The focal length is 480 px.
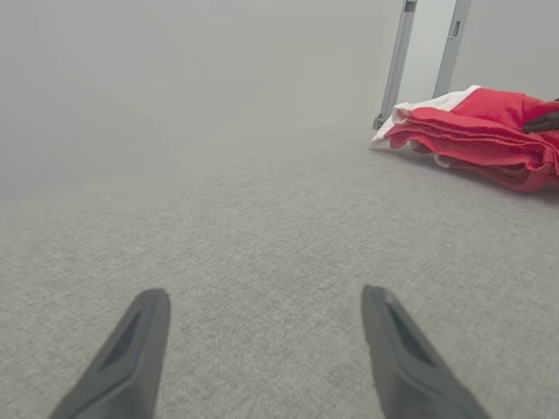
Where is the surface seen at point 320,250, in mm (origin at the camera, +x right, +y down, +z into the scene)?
(23, 23, 263)

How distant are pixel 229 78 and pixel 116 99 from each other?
0.668ft

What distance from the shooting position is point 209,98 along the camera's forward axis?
764 mm

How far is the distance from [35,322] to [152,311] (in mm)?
144

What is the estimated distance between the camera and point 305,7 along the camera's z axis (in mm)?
865

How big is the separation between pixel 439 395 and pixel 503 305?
0.690 ft

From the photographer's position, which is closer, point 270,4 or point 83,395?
point 83,395

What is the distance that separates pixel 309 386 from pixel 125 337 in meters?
0.119

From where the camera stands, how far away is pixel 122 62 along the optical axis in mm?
629

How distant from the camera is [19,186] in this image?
1.870 feet

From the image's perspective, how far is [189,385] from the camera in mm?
180

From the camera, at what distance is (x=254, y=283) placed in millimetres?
253

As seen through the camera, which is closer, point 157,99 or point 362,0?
point 157,99

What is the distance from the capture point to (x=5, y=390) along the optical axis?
167 mm

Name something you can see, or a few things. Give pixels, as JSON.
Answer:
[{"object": "garment", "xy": [499, 138]}, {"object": "grey padded table", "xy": [254, 217]}]

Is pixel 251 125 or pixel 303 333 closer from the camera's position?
pixel 303 333

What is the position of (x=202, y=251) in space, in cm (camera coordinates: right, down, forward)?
(-4.0, 2.3, 25.5)

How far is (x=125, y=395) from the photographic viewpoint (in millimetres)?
75
